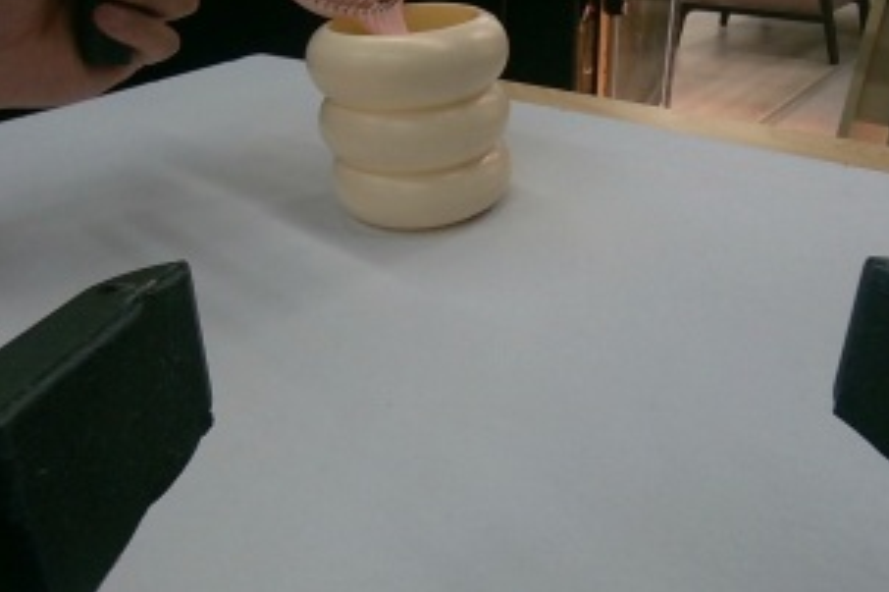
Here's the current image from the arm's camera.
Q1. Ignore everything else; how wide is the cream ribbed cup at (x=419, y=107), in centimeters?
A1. 10 cm wide.

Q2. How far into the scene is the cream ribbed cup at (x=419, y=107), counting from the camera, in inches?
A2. Close to 12 in.

